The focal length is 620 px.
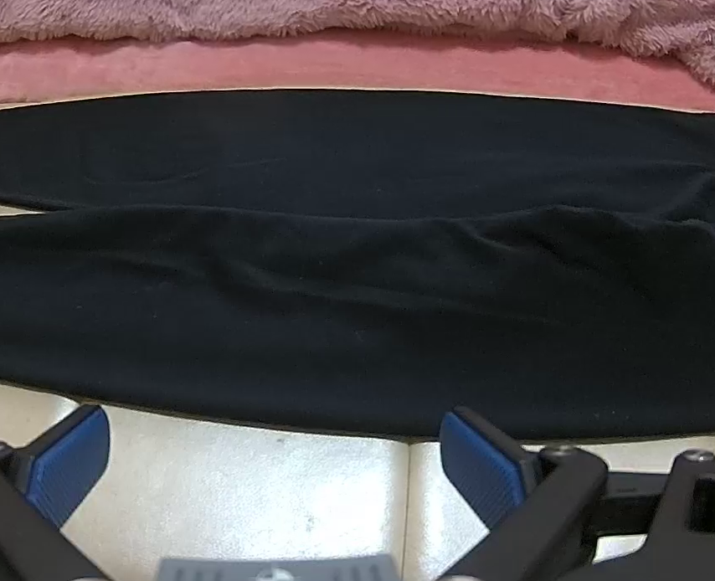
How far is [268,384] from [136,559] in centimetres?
12.4

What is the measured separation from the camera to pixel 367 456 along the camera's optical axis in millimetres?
332

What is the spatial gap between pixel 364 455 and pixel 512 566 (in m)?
0.272

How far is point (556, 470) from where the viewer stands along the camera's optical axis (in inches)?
3.57

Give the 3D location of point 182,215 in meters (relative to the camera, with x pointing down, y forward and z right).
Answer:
(-0.053, 0.428, -0.123)

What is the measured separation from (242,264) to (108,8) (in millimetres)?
388

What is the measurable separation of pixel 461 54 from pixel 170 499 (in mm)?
499

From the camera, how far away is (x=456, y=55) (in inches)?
23.61

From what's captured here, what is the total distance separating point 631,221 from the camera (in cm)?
38.6

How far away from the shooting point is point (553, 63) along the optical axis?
0.599m

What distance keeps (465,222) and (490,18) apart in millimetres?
298

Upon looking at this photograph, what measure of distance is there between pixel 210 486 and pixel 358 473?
79 mm

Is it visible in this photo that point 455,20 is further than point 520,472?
Yes

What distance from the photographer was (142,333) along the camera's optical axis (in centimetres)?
37.6

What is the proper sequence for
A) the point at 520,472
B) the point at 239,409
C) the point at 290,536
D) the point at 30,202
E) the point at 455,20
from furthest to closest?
the point at 455,20 > the point at 30,202 > the point at 239,409 > the point at 290,536 > the point at 520,472

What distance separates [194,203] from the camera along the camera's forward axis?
45.0 centimetres

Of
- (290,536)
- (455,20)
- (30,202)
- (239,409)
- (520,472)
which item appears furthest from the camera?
(455,20)

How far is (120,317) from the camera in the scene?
38.3cm

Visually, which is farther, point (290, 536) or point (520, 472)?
point (290, 536)

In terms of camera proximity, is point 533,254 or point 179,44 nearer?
point 533,254

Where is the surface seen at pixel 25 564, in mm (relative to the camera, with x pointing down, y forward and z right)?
(32, 59, -36)

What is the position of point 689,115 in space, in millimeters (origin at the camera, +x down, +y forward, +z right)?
(-161, 525, 324)

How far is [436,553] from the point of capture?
0.294 meters
